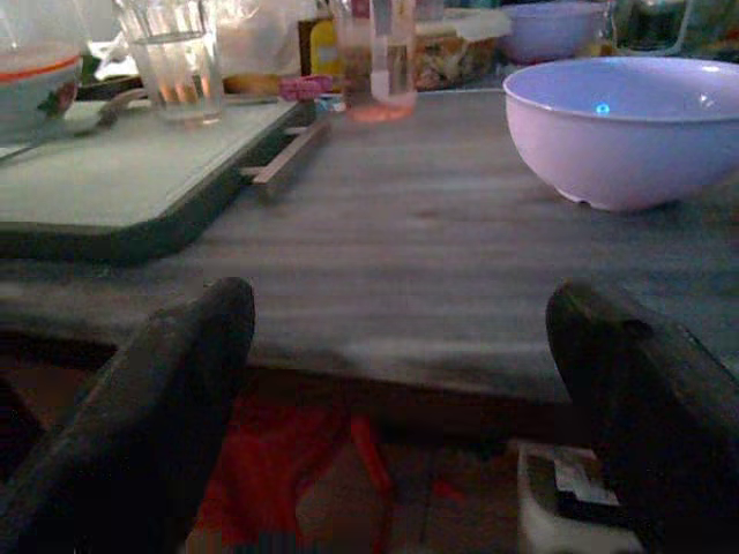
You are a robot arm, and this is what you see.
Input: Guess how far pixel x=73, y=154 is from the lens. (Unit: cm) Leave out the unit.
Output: 37.5
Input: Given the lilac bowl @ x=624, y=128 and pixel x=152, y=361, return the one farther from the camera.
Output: lilac bowl @ x=624, y=128
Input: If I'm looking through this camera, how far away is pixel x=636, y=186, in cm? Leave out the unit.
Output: 22.9
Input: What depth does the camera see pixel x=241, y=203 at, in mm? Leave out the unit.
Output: 302
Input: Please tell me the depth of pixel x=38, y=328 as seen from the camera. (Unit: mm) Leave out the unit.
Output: 219
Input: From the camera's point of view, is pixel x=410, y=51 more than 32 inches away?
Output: no
